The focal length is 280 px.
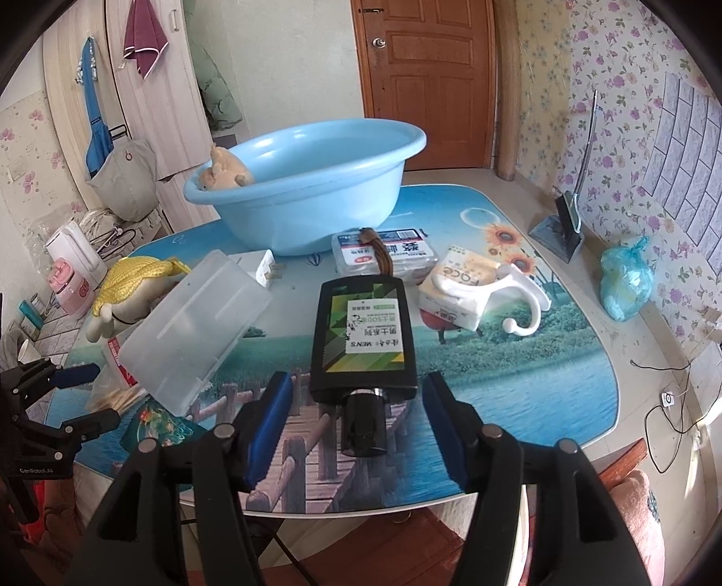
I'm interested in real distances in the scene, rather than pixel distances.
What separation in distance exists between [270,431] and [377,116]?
173.2cm

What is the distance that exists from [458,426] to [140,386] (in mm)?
212

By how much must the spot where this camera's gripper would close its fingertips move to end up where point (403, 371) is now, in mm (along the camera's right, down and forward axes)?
(23, -1, 15)

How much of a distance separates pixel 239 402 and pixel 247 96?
1.659 metres

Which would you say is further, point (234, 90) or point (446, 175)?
point (446, 175)

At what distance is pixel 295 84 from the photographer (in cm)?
114.9

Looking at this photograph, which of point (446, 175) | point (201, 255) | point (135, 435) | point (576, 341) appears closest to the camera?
point (135, 435)

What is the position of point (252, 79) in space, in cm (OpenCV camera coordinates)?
(-58.0, -123.8, 106.3)

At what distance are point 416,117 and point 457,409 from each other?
5.838 ft

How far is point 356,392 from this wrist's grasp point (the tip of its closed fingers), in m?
0.014

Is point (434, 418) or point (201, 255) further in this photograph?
point (201, 255)

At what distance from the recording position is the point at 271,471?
13.1cm

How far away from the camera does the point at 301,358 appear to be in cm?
18.3

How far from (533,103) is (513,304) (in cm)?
172.2

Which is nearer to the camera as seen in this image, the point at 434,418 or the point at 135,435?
the point at 434,418

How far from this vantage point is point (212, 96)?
0.839 m

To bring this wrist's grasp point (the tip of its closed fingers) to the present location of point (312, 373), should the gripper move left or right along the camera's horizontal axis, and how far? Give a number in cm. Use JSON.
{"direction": "left", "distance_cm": 2.6}

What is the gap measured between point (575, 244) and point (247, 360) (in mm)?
1335

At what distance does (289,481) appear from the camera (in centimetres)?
12.6

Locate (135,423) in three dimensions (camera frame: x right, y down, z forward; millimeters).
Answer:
(-163, 88, 140)

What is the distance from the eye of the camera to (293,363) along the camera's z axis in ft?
0.593

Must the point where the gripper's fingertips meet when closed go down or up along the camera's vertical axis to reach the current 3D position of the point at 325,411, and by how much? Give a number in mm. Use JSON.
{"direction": "down", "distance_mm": 27}

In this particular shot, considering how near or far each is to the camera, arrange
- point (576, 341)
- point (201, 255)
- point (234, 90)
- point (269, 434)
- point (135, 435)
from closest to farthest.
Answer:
point (269, 434) → point (135, 435) → point (576, 341) → point (201, 255) → point (234, 90)

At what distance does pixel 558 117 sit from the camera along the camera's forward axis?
0.921 meters

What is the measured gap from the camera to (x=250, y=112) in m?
1.216

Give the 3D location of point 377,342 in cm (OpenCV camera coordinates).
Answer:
(1.2, 2.2, 15.9)

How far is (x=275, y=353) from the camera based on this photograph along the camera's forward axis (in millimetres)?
188
